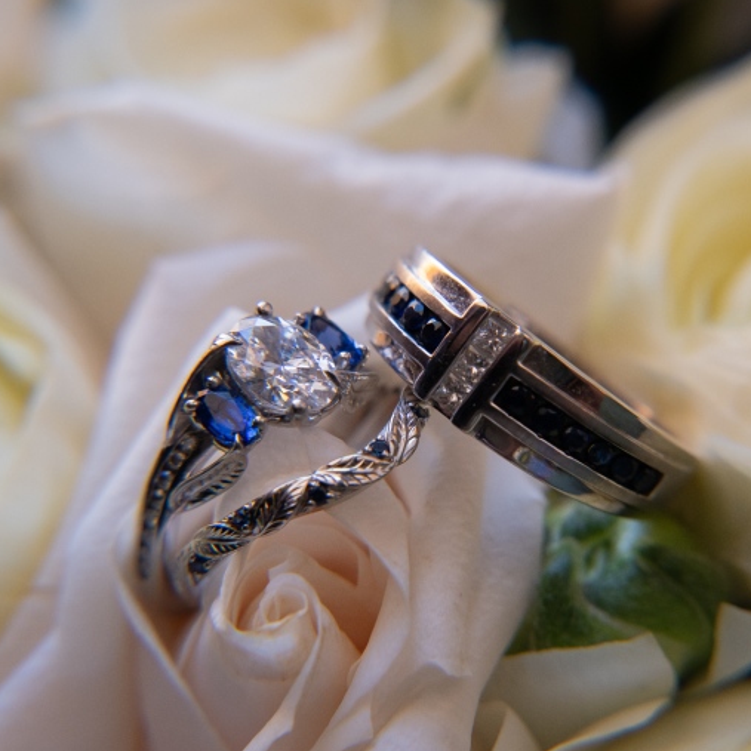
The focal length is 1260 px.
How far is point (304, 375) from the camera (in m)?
0.072
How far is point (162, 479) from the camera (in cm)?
7.3
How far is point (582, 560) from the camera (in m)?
0.071
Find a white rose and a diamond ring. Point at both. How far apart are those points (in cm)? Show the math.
White rose: at (326, 582), depth ≈ 6.8 cm
Diamond ring: at (520, 391), depth ≈ 7.3 cm
Offset across the image ≈ 1.5 cm
Depth offset = 7.3 - 6.8 = 0.5 cm
Distance = sqrt(offset across the image^2 + depth offset^2) = sqrt(1.5^2 + 0.5^2) = 1.6 cm
